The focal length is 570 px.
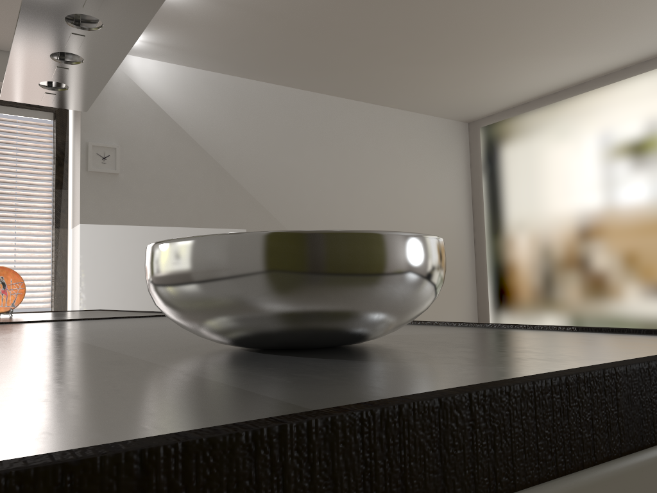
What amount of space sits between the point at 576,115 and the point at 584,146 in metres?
0.26

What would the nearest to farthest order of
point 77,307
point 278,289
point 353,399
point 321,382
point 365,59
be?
1. point 353,399
2. point 321,382
3. point 278,289
4. point 77,307
5. point 365,59

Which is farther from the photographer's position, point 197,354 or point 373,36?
point 373,36

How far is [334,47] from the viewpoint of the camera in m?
3.65

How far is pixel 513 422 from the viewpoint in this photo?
0.29m

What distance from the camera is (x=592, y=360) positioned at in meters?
0.41

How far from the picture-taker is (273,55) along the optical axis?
3.75 m

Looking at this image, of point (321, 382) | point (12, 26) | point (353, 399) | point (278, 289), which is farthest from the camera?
point (12, 26)

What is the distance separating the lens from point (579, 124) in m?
4.41

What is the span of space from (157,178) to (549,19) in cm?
260

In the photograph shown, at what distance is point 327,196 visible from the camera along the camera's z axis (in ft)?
14.6

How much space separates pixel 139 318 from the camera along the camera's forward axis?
154 cm

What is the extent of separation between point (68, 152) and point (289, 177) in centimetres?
151

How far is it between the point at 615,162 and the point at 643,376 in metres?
4.31

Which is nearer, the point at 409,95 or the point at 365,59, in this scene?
the point at 365,59

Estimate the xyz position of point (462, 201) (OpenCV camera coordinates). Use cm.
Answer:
(124, -42, 526)

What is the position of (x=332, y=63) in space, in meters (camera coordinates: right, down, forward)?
(0.03, -1.25, 3.90)

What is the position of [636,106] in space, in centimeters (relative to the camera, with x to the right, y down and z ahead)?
(219, -100, 404)

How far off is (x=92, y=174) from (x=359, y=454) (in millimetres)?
3602

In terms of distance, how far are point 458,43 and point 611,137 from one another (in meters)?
1.45

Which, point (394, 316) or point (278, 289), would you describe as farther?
point (394, 316)

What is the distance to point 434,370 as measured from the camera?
15.0 inches

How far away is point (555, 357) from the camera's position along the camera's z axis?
431 mm
